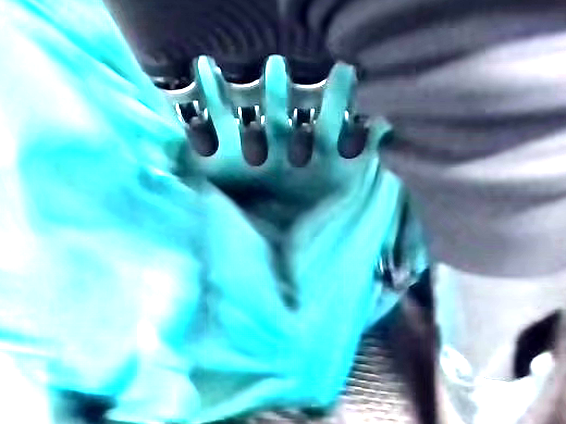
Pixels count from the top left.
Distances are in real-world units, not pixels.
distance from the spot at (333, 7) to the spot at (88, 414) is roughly 12.6 cm
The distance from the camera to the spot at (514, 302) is 6.5 cm.
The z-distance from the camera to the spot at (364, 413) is 14.1 cm.
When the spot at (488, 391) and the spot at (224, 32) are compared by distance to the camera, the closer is the spot at (224, 32).
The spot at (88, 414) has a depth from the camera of 10.2 cm.
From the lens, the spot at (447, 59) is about 4.3 cm away.
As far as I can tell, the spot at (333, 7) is 4.5 cm from the camera.
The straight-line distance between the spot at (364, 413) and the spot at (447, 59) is 14.5 cm.
